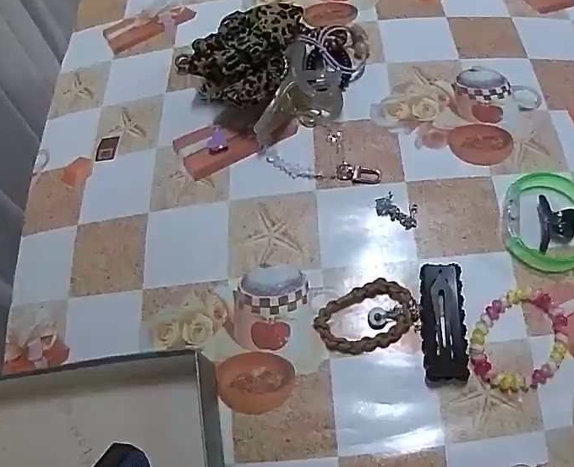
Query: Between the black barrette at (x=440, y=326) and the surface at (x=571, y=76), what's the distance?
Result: 27.6cm
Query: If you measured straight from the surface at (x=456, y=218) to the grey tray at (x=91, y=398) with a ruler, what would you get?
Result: 29.1cm
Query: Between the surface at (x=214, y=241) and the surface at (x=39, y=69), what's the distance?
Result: 64.0cm
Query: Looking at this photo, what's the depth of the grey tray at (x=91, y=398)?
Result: 34.0cm
